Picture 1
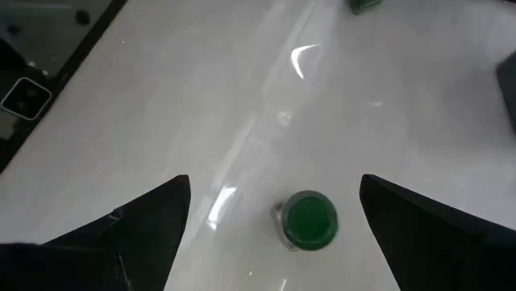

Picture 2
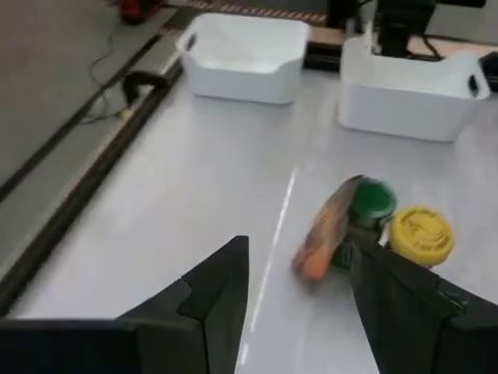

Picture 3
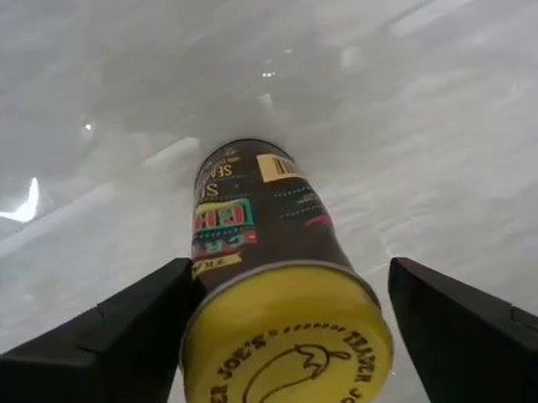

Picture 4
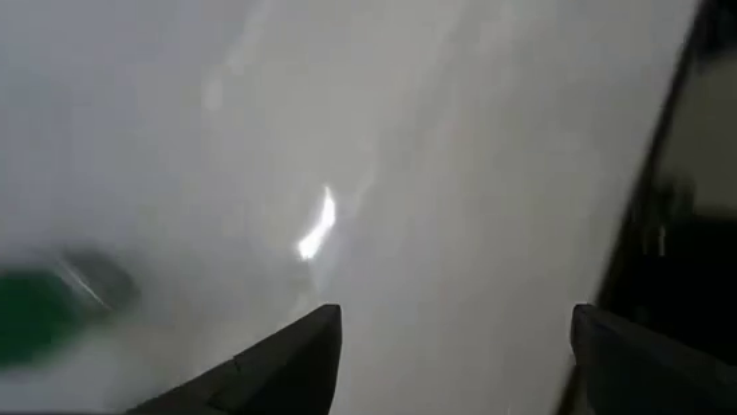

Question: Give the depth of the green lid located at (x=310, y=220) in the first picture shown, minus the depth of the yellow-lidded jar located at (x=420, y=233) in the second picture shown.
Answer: -64 mm

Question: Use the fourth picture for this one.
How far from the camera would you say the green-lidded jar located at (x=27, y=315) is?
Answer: 173 mm

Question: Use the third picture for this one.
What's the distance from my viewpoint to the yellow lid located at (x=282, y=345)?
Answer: 82 mm

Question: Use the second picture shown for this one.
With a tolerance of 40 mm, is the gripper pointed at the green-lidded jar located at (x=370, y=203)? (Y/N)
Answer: N

